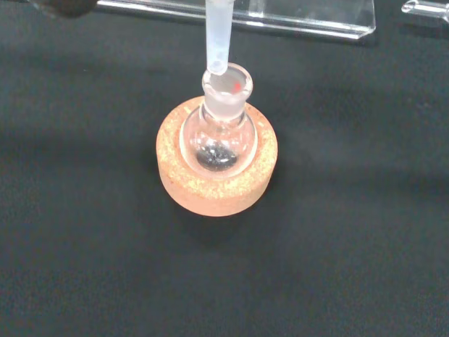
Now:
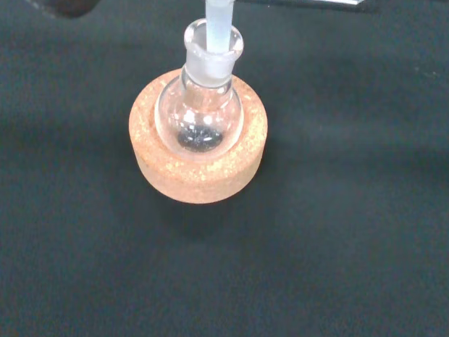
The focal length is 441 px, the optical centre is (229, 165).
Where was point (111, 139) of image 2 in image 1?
[136, 156]
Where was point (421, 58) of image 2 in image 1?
[415, 90]
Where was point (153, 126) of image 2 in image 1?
[177, 147]
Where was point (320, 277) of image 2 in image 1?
[320, 285]
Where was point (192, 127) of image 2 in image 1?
[212, 151]
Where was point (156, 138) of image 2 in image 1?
[180, 158]
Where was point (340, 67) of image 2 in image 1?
[341, 96]
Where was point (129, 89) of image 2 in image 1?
[153, 111]
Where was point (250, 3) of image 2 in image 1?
[262, 35]
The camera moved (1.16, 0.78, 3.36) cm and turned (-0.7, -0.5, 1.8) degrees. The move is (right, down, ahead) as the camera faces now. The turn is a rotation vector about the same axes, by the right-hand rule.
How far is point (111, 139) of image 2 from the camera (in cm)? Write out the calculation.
In image 1: (136, 156)
Lens distortion: small
Corrected for the turn = (136, 156) rotated by (0.7, 0.5, -1.8) degrees = (140, 153)
Shift in x = 140 - 111 = 29 px
Pixels from centre = 140 - 229 = -89 px
Depth = (focal length * move right - pixels from centre * move ahead) / shift = (441 * 1.16 - (-89) * 3.36) / 29 = (511.56 - (-299.04)) / 29 = 810.6 / 29 = 28.0 cm
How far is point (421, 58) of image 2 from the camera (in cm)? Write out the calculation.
In image 1: (415, 90)
Lens distortion: small
Corrected for the turn = (415, 90) rotated by (0.7, 0.5, -1.8) degrees = (417, 78)
Shift in y = 78 - 58 = 20 px
Pixels from centre = 78 - 165 = -87 px
Depth = (focal length * move down - pixels from centre * move ahead) / shift = (441 * 0.78 - (-87) * 3.36) / 20 = (343.98 - (-292.32)) / 20 = 636.3 / 20 = 31.8 cm
